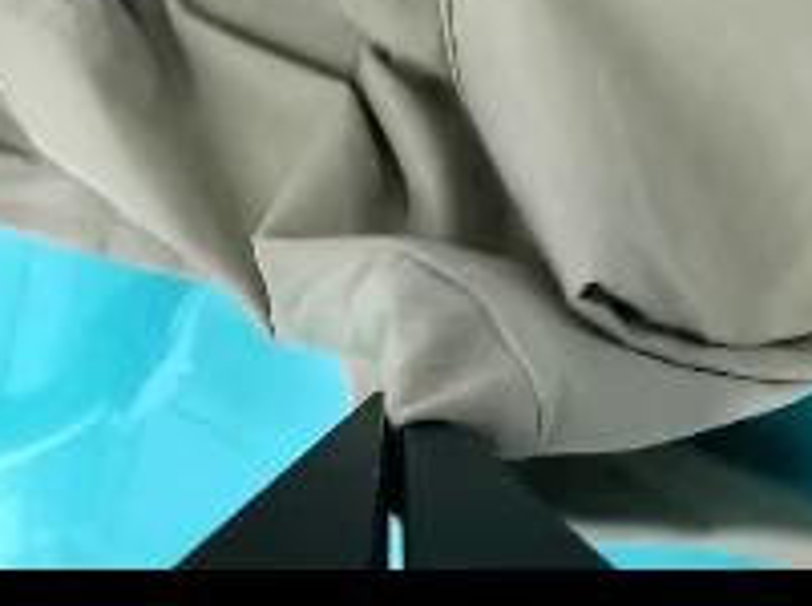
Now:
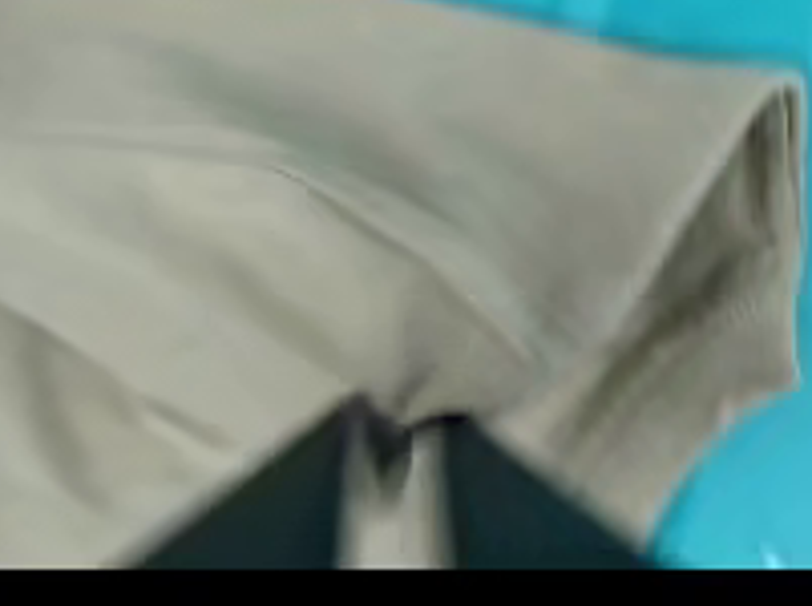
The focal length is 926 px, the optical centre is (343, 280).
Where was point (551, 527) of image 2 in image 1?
on the gripper
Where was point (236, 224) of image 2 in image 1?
out of view
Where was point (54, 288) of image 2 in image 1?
out of view
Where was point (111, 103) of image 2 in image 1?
out of view
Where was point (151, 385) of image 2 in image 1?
out of view
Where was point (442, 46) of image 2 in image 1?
out of view
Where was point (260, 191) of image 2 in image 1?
out of view
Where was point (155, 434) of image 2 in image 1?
out of view
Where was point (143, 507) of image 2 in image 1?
out of view
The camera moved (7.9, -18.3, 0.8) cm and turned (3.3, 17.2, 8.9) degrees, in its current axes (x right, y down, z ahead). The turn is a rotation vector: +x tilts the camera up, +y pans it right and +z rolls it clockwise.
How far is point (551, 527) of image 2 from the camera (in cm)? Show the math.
In image 1: it moves with the camera, so can't triangulate
Estimated depth ≈ 11.5 cm
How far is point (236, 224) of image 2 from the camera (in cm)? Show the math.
In image 1: out of view, so can't triangulate
Estimated depth ≈ 22.4 cm
